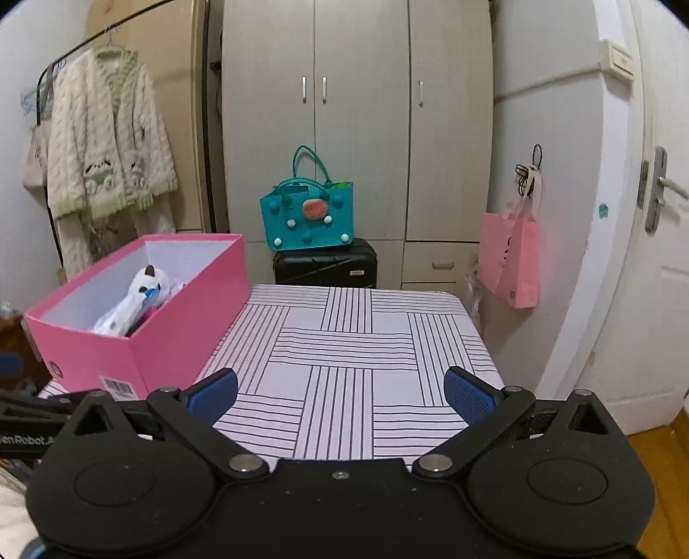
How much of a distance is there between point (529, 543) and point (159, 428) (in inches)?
3.58

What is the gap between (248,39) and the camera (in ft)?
2.897

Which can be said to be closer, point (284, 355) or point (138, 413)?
point (138, 413)

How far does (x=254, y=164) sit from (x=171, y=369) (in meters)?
1.030

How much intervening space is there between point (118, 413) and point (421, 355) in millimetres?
377

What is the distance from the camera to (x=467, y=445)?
2.39 inches

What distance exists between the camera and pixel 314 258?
1.081 meters

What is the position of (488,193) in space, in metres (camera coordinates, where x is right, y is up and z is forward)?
(0.648, 0.457, 1.220)

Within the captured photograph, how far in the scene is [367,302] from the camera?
524mm

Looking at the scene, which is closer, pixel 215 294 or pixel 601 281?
pixel 215 294

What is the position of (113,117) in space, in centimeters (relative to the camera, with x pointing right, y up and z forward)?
(-80.8, 65.5, 79.8)

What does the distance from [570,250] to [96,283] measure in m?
1.024

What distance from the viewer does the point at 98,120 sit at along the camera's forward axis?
73.9cm

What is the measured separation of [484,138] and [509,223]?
0.436 meters

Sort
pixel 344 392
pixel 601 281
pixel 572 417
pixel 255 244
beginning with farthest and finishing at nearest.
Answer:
pixel 255 244 > pixel 601 281 > pixel 344 392 > pixel 572 417

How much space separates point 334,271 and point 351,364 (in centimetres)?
72.8

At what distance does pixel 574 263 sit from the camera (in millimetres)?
660

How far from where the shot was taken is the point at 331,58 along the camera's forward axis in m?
0.938

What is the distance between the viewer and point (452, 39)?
880 millimetres

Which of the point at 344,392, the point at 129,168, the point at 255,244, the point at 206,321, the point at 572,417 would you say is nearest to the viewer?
the point at 572,417

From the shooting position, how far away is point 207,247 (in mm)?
490

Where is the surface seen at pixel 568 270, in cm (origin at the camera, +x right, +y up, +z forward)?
(60.8, 7.5, 68.6)

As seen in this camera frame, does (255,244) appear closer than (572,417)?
No
